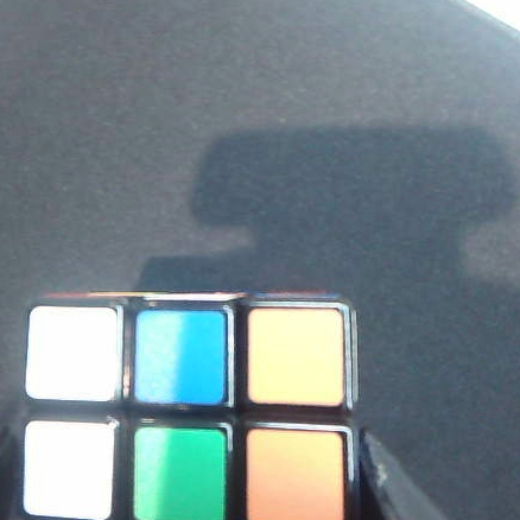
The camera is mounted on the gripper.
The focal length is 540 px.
To point right at the cube near (189, 412), I need to shift 1 mm to the right and 11 mm up.
